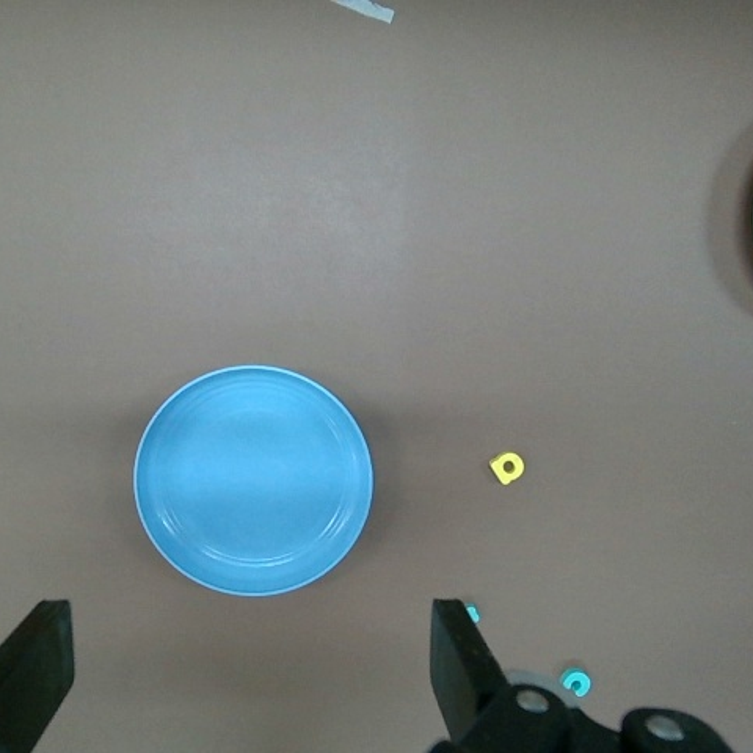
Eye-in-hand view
What's the horizontal offset of the blue plate at [253, 477] from the tool tip in this view? Report lengths in millimetres. Answer in a sentence.
The left/right displacement of the blue plate at [253, 477] relative to the tool tip is 24 millimetres to the left.

camera to the blue plate at [253, 477] distance pls
Report lengths in millimetres. Answer in a sentence.
The depth of the blue plate at [253, 477] is 526 millimetres.

